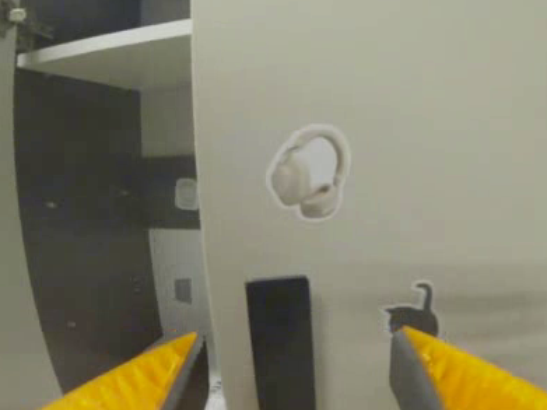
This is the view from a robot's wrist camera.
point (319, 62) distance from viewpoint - 24.8 centimeters
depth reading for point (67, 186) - 49.5 centimeters
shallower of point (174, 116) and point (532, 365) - Point (532, 365)
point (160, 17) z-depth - 61.4 centimeters
